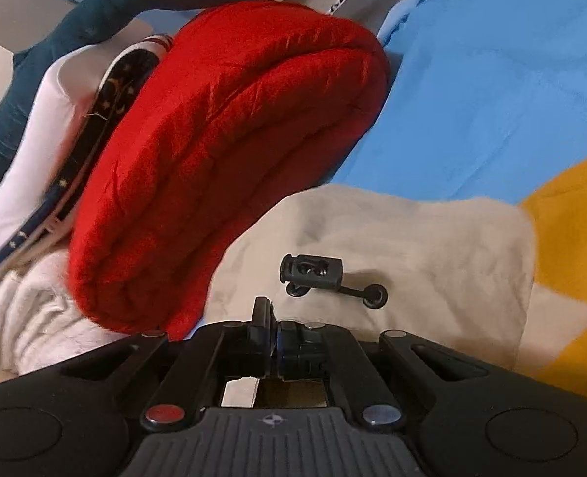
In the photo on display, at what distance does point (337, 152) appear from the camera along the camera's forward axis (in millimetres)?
420

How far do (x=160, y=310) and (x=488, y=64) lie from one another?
1.820ft

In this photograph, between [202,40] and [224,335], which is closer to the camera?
[224,335]

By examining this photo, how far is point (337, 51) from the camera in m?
0.362

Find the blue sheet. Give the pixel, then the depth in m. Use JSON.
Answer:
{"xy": [498, 87], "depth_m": 0.260}

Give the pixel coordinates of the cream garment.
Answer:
[376,235]

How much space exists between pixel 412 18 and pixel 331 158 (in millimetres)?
242

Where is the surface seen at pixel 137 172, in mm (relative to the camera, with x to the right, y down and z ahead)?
(-171, -71, 373)

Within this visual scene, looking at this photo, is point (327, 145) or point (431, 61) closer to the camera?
point (431, 61)

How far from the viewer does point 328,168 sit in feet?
1.423

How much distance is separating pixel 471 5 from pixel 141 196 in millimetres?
450

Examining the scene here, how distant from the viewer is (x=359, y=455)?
0.049 m

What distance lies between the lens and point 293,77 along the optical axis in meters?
0.351

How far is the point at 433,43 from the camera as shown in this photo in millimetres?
361

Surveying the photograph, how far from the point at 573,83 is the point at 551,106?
2.7cm

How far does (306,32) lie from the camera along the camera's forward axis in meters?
0.349

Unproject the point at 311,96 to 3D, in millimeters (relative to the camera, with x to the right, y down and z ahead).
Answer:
(20, -150, 368)

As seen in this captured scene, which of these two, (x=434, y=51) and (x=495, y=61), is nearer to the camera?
(x=495, y=61)

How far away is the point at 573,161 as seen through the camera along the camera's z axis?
0.184m
